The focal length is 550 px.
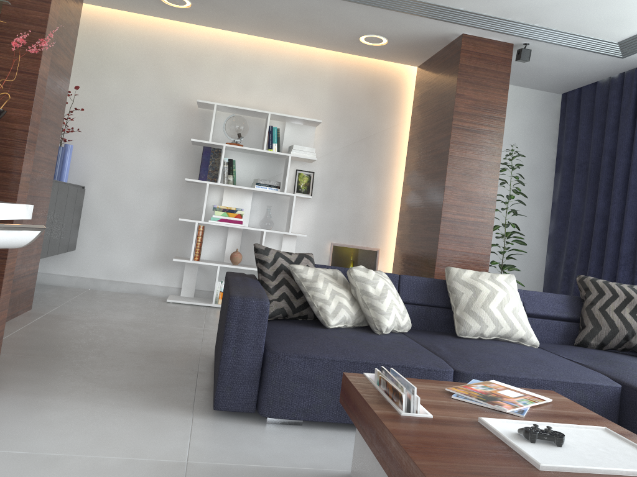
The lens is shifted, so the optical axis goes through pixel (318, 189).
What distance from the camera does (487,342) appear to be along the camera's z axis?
2981mm

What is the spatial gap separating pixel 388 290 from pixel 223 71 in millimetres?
3137

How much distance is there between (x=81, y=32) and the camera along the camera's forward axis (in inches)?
199

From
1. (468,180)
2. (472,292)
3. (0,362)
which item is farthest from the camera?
(468,180)

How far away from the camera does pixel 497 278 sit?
328 centimetres

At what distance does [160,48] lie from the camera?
17.0 ft

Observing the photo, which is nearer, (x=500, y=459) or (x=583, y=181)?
(x=500, y=459)

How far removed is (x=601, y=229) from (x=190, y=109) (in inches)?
154

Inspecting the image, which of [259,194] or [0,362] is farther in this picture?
[259,194]

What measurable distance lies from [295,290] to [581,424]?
1.60 metres

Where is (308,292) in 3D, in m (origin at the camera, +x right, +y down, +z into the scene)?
(-0.05, 0.53, 2.84)

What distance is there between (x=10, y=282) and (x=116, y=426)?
733 mm

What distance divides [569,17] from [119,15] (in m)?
3.87

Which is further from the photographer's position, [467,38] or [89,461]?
[467,38]

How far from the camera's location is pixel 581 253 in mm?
5109

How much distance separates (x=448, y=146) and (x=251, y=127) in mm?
1926

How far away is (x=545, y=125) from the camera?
5738mm

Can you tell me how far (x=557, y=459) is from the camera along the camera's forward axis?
1.32m

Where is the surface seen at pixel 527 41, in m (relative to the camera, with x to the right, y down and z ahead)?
(1.71, -1.21, 4.49)

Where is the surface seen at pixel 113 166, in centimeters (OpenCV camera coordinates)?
(-189, -22, 506)

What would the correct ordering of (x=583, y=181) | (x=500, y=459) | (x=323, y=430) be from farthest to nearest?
(x=583, y=181)
(x=323, y=430)
(x=500, y=459)

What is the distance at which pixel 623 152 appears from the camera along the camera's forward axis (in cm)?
474

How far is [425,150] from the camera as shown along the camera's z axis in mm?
4950
